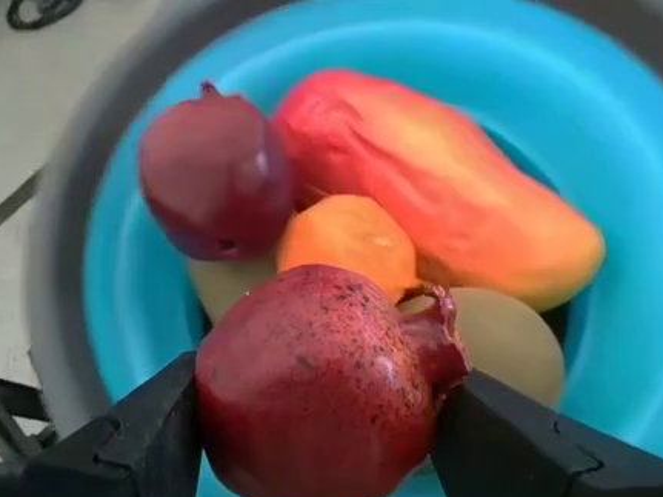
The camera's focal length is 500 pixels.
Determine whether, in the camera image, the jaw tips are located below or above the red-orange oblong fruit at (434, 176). Below.
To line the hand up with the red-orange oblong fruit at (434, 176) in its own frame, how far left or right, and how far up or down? 4.0 cm to the right, then 3.4 cm up.
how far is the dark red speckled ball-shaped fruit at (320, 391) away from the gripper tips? 2.8 cm.
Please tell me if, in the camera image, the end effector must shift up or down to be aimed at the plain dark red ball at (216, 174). Up.
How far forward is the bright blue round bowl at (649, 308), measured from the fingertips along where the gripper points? 2.8 cm.
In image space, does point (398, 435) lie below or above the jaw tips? Below.
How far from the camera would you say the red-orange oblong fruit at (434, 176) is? 14.9 cm.
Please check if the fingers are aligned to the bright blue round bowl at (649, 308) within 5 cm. No.
